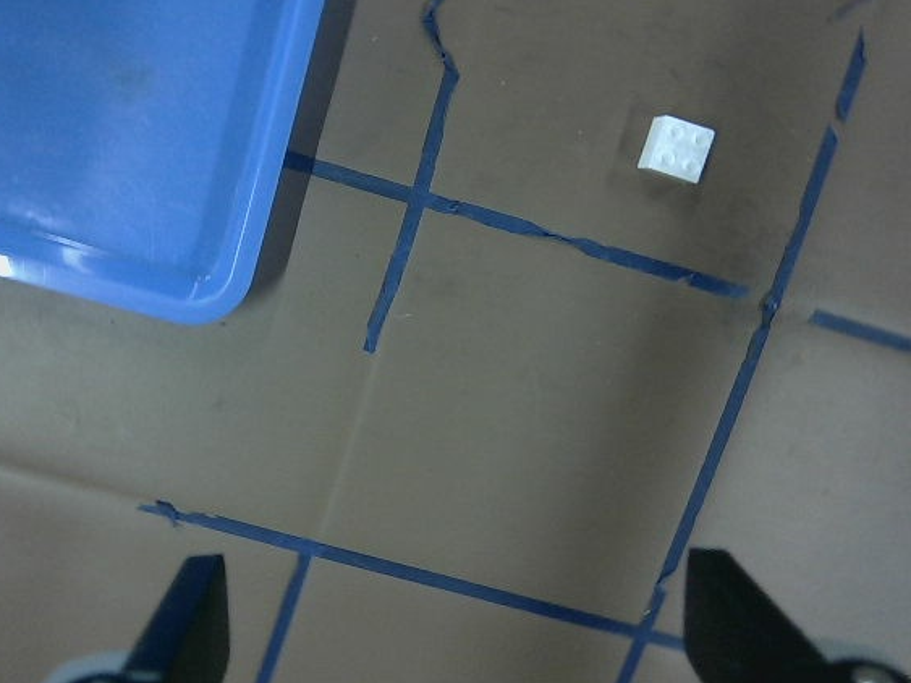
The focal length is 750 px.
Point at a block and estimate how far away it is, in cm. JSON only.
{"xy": [678, 144], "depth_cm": 44.2}
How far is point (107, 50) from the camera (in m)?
0.440
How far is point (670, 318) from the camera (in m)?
0.481
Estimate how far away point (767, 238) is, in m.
0.475
